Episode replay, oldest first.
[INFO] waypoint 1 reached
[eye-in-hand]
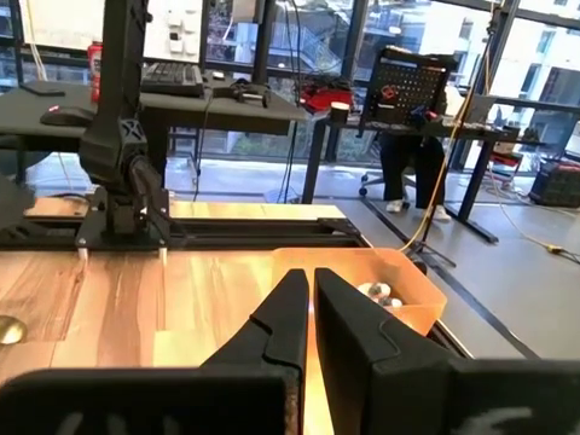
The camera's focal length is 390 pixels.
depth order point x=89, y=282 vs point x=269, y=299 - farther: Point x=89, y=282
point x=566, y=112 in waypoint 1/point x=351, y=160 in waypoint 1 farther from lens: Point x=566, y=112 in waypoint 1
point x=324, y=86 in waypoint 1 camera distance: 2.61 meters
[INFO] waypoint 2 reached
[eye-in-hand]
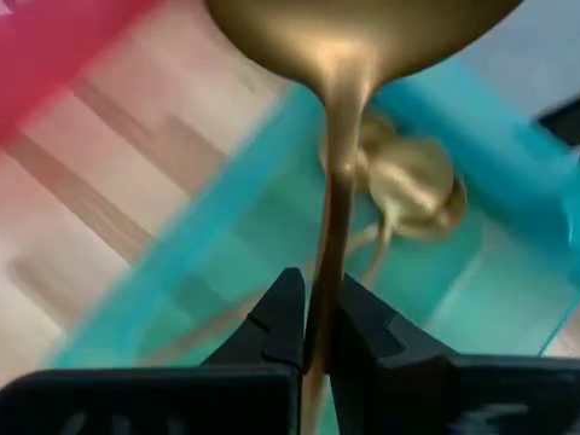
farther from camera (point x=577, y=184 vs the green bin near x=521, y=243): The green bin near x=521, y=243
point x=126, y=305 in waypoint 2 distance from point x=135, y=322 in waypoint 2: 0.01 meters
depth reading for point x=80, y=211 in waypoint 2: 0.20 meters
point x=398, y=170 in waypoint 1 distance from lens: 3.08 meters
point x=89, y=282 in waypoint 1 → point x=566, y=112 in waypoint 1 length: 5.59 meters
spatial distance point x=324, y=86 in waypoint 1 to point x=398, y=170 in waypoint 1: 0.93 meters
